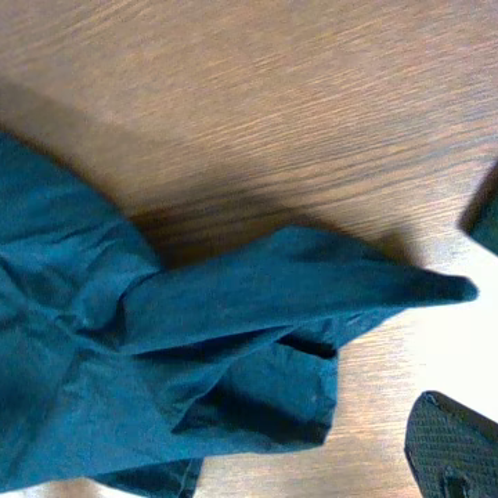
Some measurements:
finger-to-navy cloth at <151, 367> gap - 19.9 centimeters
